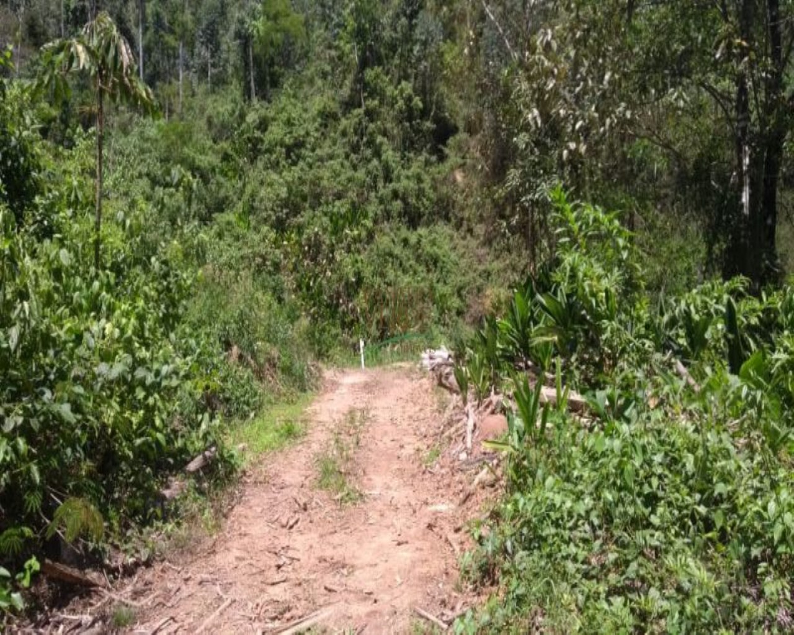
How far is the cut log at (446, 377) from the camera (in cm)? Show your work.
Opposite edges: (442, 364), (451, 393)
Real size ≈ 30.5 cm
Size in the image = √((451 - 442)² + (393 - 364)²) = 30 px
Focal length ≈ 780 px
Distance from the camera = focal length · real size / size in the image = 780 · 30.5 / 30 = 793.0 cm
